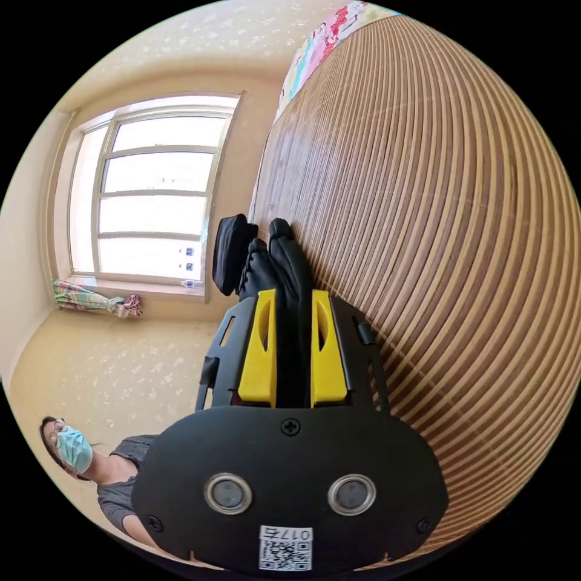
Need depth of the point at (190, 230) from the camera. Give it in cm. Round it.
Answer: 136 cm
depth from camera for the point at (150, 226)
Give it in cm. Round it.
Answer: 122 cm
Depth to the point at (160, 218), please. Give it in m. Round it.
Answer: 1.23 m
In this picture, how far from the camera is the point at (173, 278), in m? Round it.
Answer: 1.47 m
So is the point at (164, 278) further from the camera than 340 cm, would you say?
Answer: nope
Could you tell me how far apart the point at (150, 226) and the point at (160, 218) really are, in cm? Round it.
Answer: 13 cm
